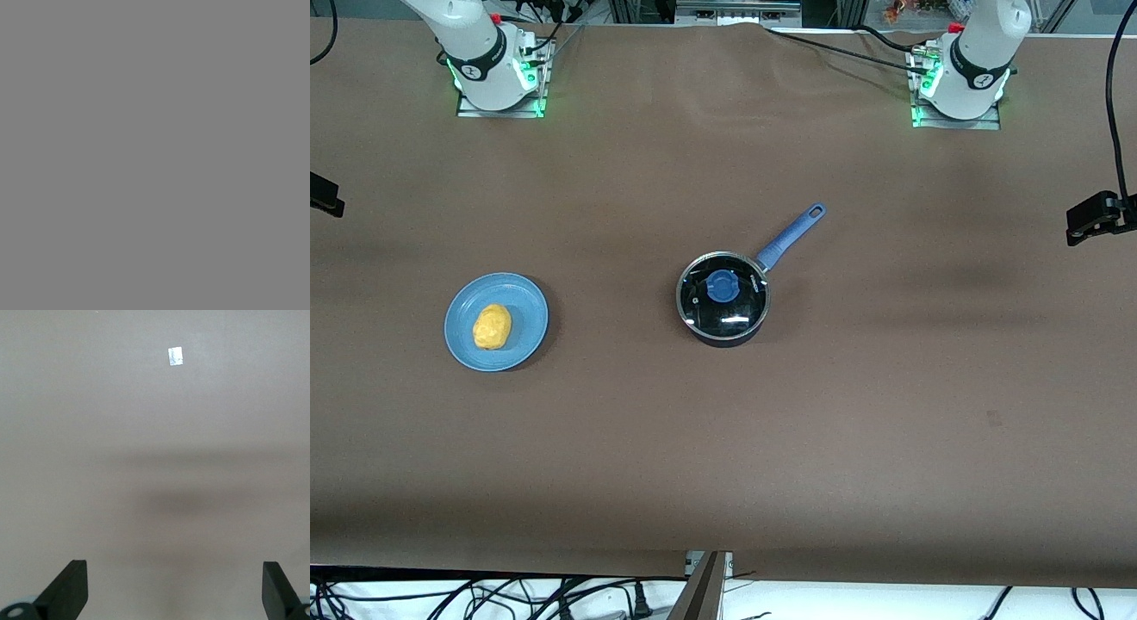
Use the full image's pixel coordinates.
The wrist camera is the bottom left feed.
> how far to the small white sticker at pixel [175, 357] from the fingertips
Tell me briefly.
About 17.5 inches straight-line.
